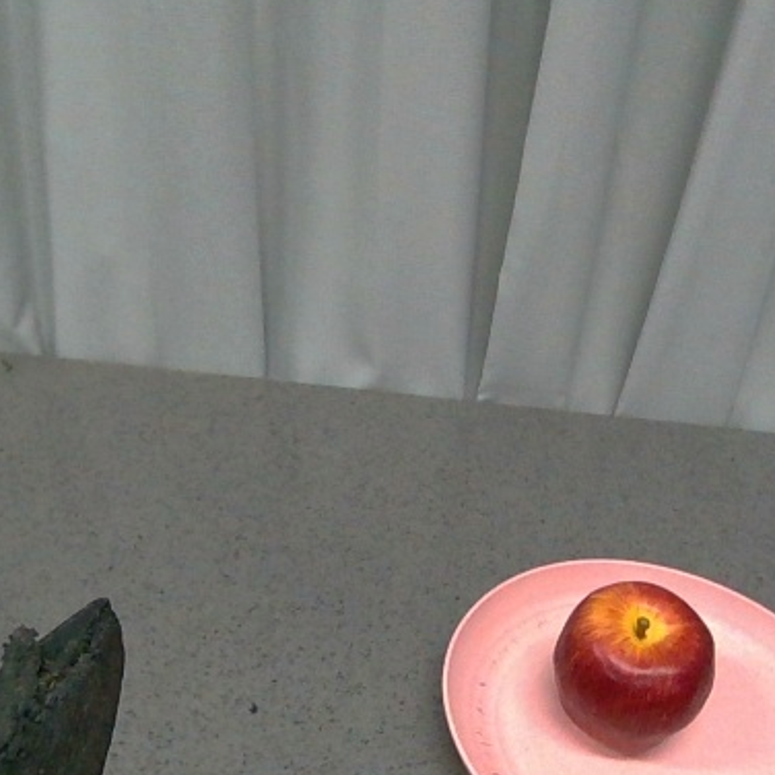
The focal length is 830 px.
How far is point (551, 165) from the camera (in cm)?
63.5
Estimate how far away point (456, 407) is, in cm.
74.8
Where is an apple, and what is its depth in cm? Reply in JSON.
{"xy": [633, 654], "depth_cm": 39.8}
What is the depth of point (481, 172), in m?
0.663
